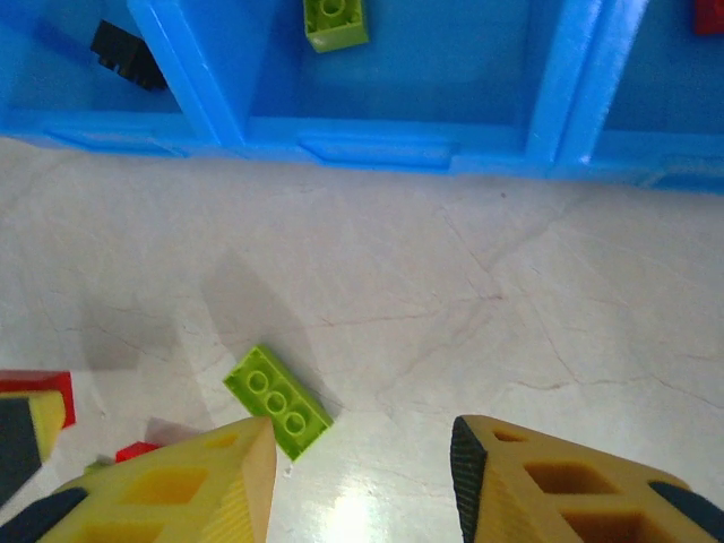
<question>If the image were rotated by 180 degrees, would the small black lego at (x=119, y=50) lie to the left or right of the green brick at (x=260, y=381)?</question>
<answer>right</answer>
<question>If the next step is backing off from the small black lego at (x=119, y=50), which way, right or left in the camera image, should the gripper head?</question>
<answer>right</answer>
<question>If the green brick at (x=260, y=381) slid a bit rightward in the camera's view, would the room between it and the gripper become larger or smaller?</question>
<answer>smaller</answer>
